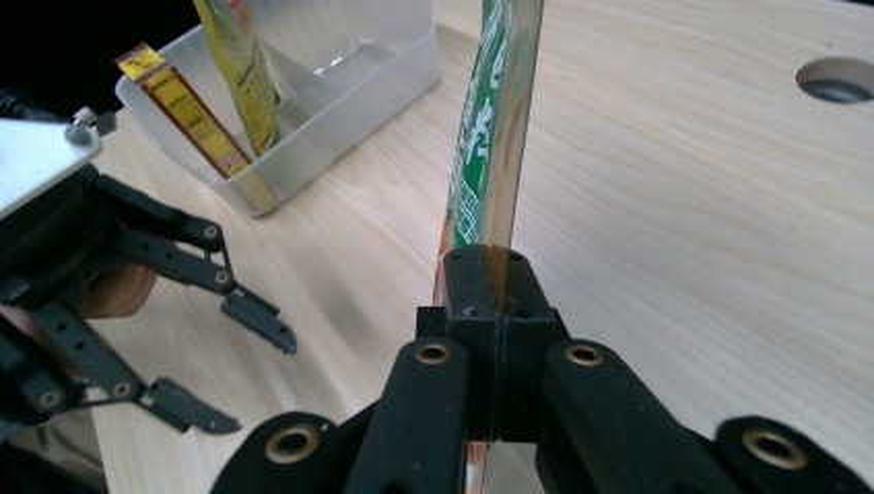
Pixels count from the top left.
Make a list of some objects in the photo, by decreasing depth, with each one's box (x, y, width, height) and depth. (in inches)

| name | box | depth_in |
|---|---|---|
| clear plastic bin | [115, 0, 324, 216] | 18.0 |
| yellow green packet | [194, 0, 86, 156] | 11.0 |

